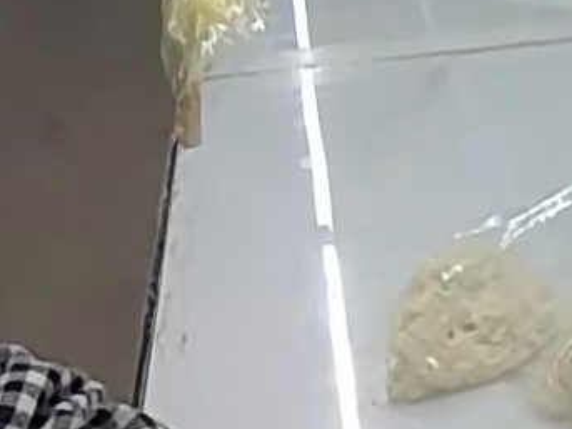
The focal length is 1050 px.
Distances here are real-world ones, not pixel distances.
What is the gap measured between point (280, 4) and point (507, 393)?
1.247 feet

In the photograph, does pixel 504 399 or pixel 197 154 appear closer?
pixel 504 399

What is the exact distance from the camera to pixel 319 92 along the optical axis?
579mm

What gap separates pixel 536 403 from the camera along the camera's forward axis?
35.1 centimetres

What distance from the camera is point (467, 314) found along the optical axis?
37.0cm

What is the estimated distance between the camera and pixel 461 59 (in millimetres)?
588

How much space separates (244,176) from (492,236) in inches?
6.88

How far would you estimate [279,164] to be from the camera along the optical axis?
0.518m

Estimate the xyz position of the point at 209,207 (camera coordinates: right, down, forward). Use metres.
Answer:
(-0.038, -0.003, 0.529)

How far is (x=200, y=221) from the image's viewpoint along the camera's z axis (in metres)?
0.530

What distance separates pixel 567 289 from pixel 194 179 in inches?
9.07

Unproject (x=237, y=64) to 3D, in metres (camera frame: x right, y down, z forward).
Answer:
(-0.028, -0.087, 0.618)

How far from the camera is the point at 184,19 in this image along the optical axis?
709mm

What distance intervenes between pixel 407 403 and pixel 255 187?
0.184 meters

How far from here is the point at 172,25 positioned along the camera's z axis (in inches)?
27.15

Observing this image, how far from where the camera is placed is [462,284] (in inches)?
14.87

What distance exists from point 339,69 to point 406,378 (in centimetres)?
26.2

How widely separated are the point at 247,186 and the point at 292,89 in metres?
0.103

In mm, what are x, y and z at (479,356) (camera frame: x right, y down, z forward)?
(69, 50, 368)

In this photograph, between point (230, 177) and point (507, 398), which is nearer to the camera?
point (507, 398)
